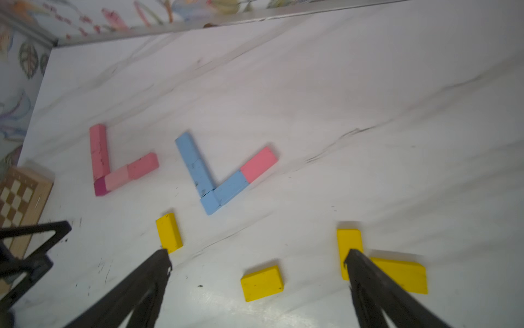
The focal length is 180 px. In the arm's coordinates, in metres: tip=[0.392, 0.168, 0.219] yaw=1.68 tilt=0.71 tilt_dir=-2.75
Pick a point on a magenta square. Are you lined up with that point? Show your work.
Magenta square: pixel (99, 189)
Where the gripper would land if it went straight down: (287, 220)
Gap right in the image ~ -0.380 m
Gap up in the image ~ 0.048 m
Image right, in the arm's axes = (cos(yaw), sin(yaw)) = (cos(1.68), sin(1.68)) = (-0.109, 0.994)
Image up, in the arm's axes = (-sin(yaw), cos(yaw)) = (-0.994, -0.109)
Move = gap right * image right + gap up * image up = -0.380 * (-0.109, 0.994) + 0.048 * (-0.994, -0.109) = (-0.006, -0.383) m
New position = tip + move = (0.392, 0.168) + (-0.006, -0.383) = (0.386, -0.215) m
Length of the move = sqrt((-0.006)**2 + (-0.383)**2) = 0.383 m
Lined up (within 0.02 m)? 0.383 >= 0.02, so no
